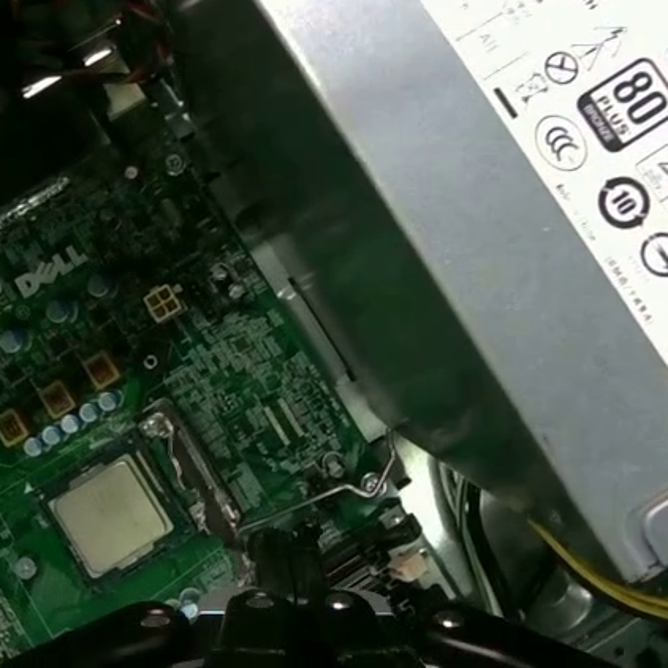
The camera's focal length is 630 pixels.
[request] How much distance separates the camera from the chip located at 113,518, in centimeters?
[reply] 21.2 centimeters
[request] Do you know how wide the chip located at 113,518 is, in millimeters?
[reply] 33 millimeters
